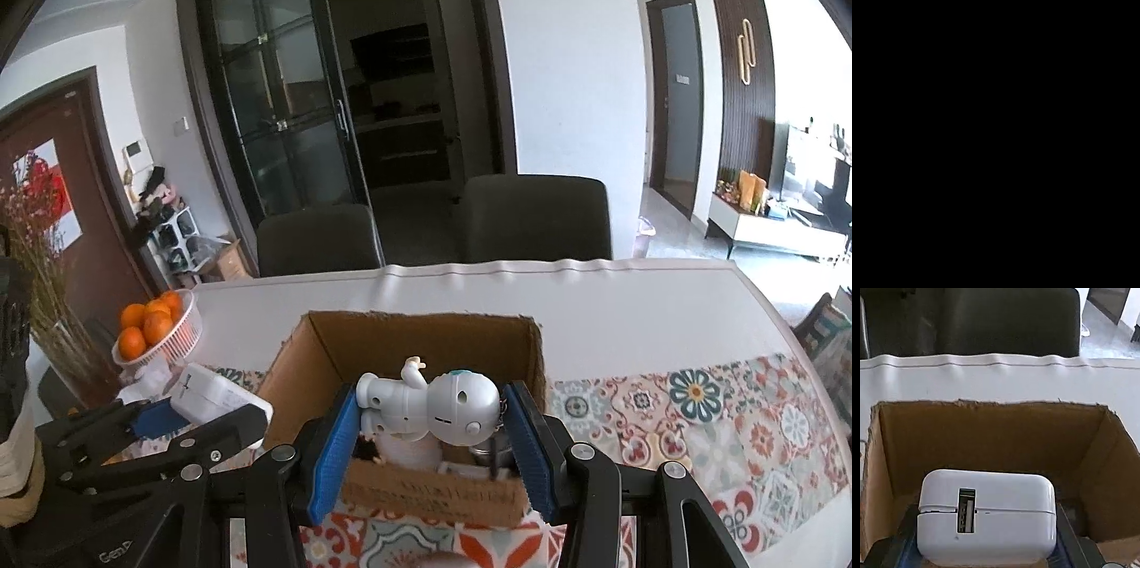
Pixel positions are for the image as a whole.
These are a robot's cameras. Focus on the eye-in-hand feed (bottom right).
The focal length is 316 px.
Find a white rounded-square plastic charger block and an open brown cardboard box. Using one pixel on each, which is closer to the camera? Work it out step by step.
White rounded-square plastic charger block: pixel (987, 518), depth ≈ 9.1 cm
Open brown cardboard box: pixel (1121, 474), depth ≈ 29.1 cm
Comparison: 9.1 < 29.1
Closer to the camera: white rounded-square plastic charger block
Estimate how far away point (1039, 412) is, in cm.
30.2
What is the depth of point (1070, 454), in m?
0.355
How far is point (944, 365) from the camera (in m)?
0.604
